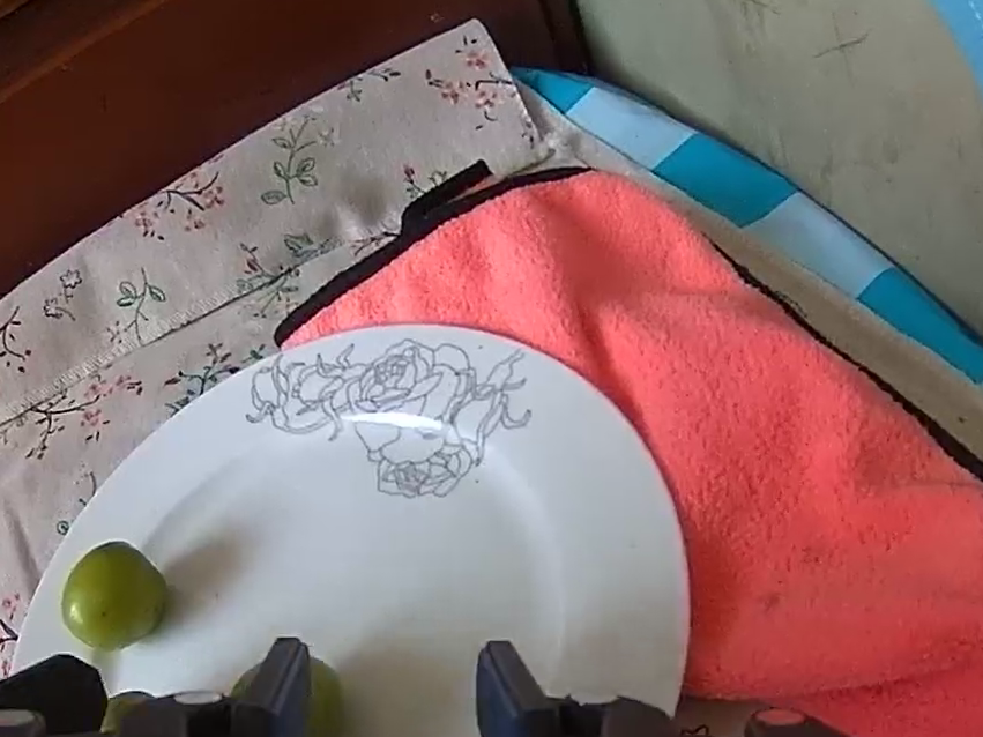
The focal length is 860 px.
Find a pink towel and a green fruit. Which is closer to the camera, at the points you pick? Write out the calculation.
Pink towel: pixel (874, 590), depth ≈ 15.9 cm
Green fruit: pixel (111, 590), depth ≈ 23.8 cm
Compare the depths: 15.9 < 23.8
Answer: pink towel
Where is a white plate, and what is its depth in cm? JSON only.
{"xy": [387, 497], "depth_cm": 24.6}
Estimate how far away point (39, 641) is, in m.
0.26
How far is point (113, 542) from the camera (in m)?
0.25
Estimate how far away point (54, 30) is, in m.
0.31
